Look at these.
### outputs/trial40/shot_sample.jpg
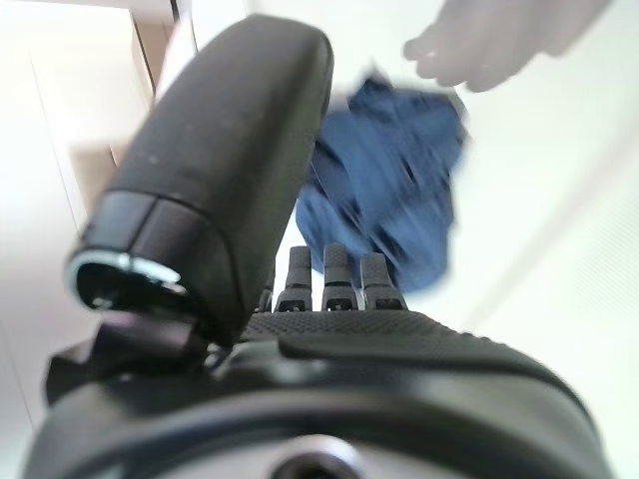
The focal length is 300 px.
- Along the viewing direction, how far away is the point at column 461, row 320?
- I'd say 36 centimetres.
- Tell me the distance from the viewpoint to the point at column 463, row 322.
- I'd say 36 centimetres.
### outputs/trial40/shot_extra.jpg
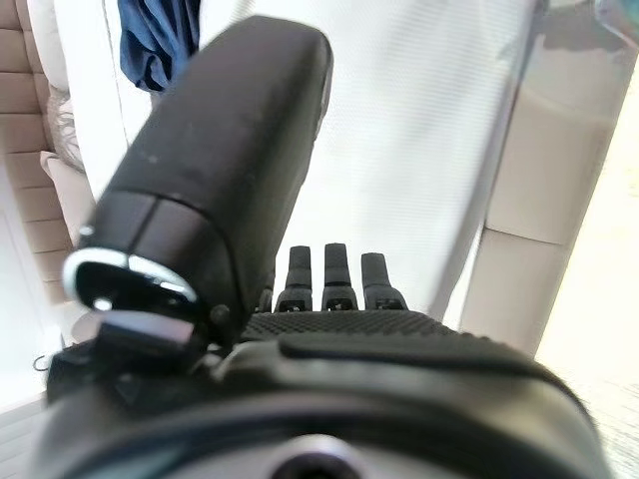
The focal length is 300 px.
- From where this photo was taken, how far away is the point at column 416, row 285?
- Approximately 39 centimetres.
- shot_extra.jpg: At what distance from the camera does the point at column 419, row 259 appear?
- About 37 centimetres.
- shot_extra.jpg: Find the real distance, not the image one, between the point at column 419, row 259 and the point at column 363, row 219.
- Looks like 9 centimetres.
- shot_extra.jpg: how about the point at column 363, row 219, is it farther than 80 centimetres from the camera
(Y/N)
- N
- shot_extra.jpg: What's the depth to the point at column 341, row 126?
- That's 34 centimetres.
